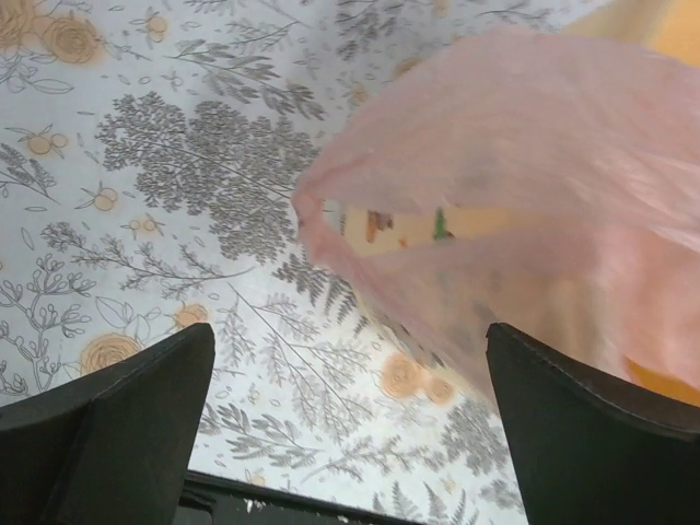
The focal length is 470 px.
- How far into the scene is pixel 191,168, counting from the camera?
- approximately 32 centimeters
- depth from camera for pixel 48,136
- approximately 29 centimeters
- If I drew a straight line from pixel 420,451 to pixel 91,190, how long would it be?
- approximately 32 centimeters
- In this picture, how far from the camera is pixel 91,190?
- approximately 30 centimeters
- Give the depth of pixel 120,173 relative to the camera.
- approximately 30 centimeters
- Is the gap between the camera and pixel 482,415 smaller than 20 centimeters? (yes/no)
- no
